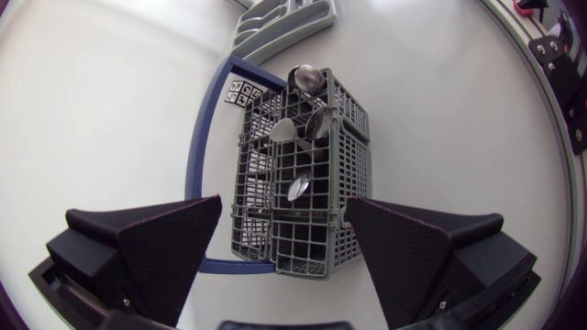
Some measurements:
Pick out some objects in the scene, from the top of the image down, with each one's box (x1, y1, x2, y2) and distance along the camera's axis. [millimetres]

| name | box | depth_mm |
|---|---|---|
| metal spoon | [288, 65, 326, 96] | 208 |
| gray plastic cutlery basket | [231, 69, 371, 279] | 178 |
| metal spoon | [305, 106, 333, 140] | 174 |
| metal spoon | [287, 170, 312, 202] | 185 |

